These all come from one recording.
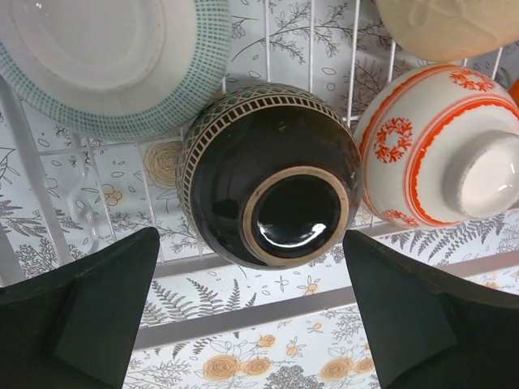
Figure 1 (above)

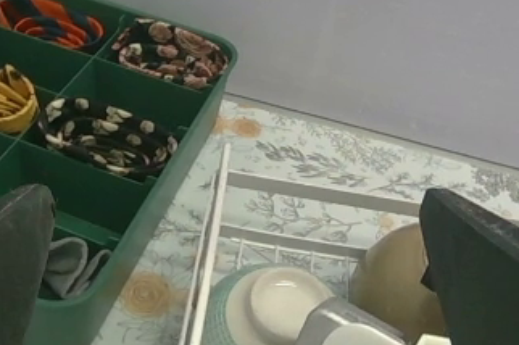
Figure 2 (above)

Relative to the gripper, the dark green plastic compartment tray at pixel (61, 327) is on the left.
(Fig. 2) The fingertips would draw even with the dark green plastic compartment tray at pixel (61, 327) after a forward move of 6.6cm.
